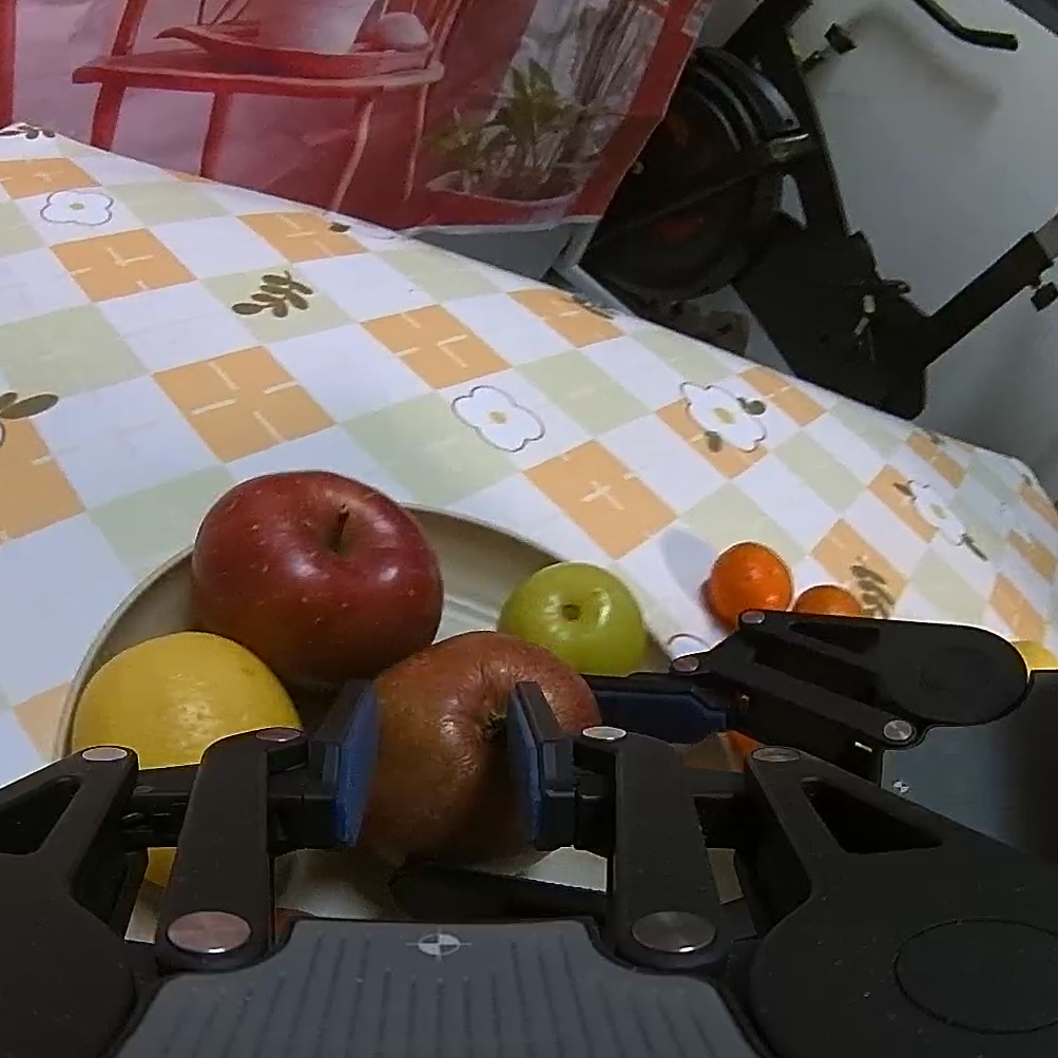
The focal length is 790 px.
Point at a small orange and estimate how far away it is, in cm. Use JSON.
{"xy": [747, 579], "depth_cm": 30.5}
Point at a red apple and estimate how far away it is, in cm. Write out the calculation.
Position in the image: (319, 574)
Opposite edges: (192, 581), (440, 575)
Size in the image = √((440 − 192)² + (581 − 575)²) = 248 px
Physical size ≈ 6.5 cm
Depth = focal length × physical size ÷ size in the image = 790 × 6.5 ÷ 248 = 20.7 cm
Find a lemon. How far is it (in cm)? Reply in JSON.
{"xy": [178, 693], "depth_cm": 16.0}
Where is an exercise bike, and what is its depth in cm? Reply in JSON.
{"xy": [699, 222], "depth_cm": 130.3}
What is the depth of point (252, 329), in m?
0.343
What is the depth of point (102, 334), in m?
0.308
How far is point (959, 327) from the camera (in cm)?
103.0
